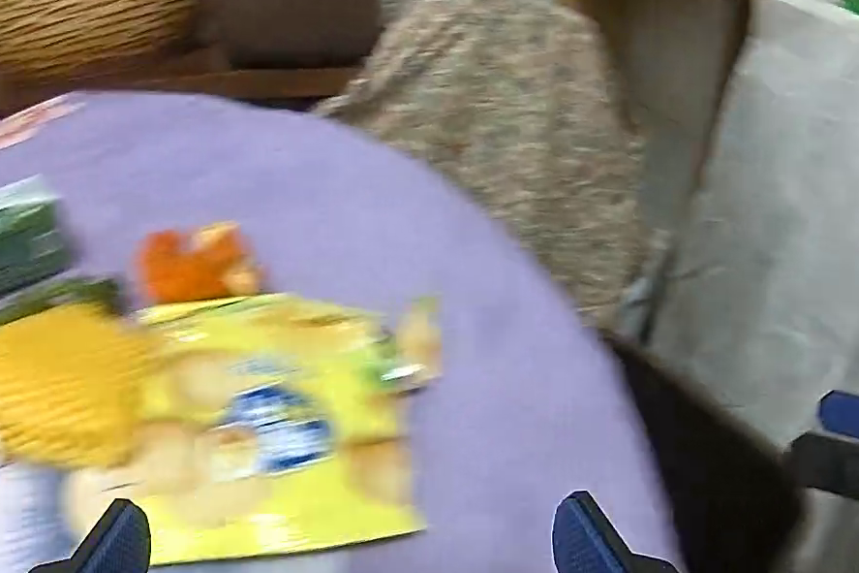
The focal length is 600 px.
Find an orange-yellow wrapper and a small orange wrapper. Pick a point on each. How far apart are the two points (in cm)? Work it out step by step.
Orange-yellow wrapper: at (41, 391), depth ≈ 20.3 cm
Small orange wrapper: at (196, 260), depth ≈ 27.9 cm
Gap in the image plane ≈ 7.2 cm
Depth gap = 27.9 - 20.3 = 7.6 cm
Distance = sqrt(gap in the image plane^2 + depth gap^2) = sqrt(7.2^2 + 7.6^2) = 10.5 cm
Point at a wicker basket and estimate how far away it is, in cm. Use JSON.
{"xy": [89, 13], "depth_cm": 64.5}
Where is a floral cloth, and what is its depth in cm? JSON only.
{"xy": [506, 129], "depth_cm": 78.0}
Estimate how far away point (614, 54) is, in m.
1.156
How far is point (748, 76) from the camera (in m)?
0.570
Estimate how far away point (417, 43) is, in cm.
69.9
